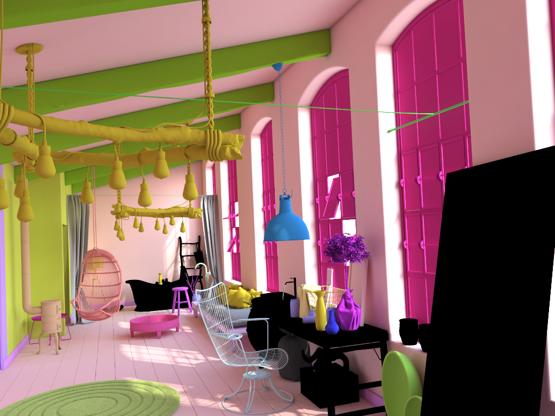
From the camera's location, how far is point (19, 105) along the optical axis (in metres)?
4.48

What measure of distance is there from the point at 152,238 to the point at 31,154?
10.0 m

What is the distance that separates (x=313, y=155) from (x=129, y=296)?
794 cm

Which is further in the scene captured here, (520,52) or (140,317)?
(140,317)

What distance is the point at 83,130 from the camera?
106 inches

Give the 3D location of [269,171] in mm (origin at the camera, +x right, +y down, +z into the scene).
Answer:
(-139, -746, 8513)

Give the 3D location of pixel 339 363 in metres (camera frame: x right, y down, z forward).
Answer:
(0.73, 1.76, 5.62)

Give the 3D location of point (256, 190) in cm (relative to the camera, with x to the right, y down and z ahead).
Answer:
(-39, -41, 880)

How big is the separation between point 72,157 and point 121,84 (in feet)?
4.60

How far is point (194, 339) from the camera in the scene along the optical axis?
26.9ft

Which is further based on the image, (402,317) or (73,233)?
(73,233)

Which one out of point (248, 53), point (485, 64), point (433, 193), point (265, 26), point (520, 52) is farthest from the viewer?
point (248, 53)

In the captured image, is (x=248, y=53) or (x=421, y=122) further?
(x=248, y=53)

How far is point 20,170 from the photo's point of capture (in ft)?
11.7

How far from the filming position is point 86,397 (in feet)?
17.5

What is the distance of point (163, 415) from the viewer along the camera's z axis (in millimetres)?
4714

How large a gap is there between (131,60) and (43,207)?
5445mm

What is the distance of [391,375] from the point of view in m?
4.30

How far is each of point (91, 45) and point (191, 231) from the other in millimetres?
9373

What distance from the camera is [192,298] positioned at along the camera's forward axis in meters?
12.0

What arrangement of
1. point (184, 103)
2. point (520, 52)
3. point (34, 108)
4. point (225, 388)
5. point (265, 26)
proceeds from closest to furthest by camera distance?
point (520, 52) < point (34, 108) < point (265, 26) < point (225, 388) < point (184, 103)

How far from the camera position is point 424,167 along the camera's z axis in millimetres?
4359

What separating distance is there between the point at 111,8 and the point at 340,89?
3.46 m
